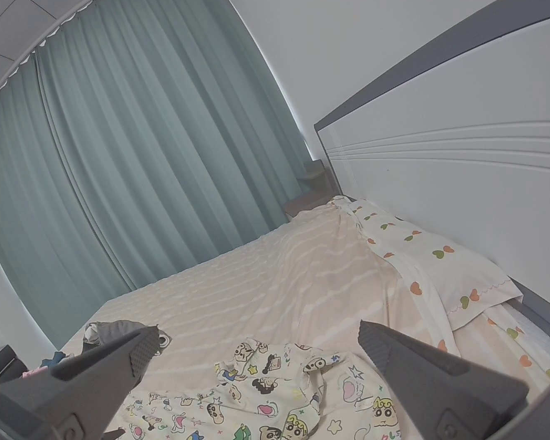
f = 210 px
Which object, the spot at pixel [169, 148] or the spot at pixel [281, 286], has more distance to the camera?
The spot at pixel [169, 148]

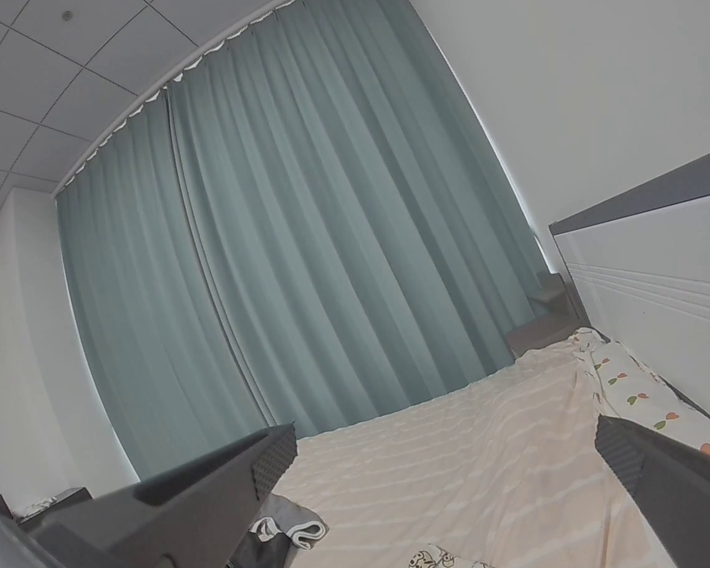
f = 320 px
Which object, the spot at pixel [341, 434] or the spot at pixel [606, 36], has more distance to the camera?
The spot at pixel [341, 434]

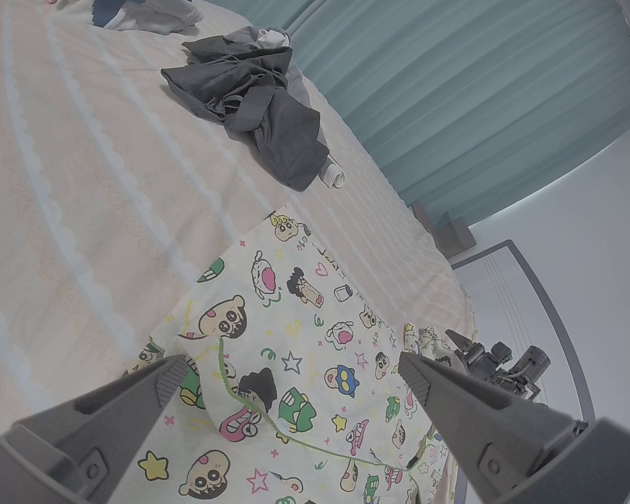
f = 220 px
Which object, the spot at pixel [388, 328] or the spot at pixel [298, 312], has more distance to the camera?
The spot at pixel [388, 328]

